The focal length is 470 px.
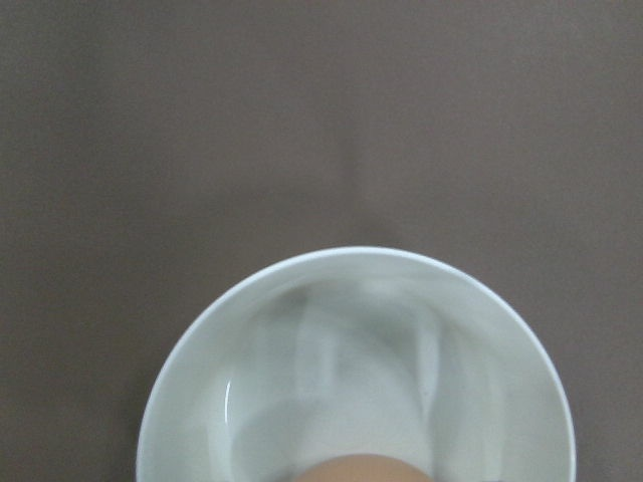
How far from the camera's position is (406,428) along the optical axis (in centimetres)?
17.1

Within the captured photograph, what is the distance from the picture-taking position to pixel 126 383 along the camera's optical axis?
0.166m

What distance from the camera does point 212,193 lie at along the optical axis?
16.7 centimetres

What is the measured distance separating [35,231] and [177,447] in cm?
9.0

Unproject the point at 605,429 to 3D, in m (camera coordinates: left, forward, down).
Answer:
(-0.107, 0.175, 0.070)

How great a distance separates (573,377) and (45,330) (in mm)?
193

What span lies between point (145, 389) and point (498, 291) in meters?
0.133

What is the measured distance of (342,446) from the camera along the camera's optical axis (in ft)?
0.556

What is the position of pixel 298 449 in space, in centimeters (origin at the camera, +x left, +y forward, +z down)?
(0.8, 16.9, 7.4)

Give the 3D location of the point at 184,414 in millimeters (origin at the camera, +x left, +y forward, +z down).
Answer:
(46, 157, 57)

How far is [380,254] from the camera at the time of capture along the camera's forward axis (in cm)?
15.8

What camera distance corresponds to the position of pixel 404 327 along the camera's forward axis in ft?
0.549

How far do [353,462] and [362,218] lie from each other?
87 millimetres

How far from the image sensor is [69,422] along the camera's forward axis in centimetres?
16.6

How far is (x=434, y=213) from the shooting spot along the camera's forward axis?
171mm

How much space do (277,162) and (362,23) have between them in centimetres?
5.9

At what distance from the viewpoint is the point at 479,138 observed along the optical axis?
17.1 cm

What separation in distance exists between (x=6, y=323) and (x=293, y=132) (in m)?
0.122
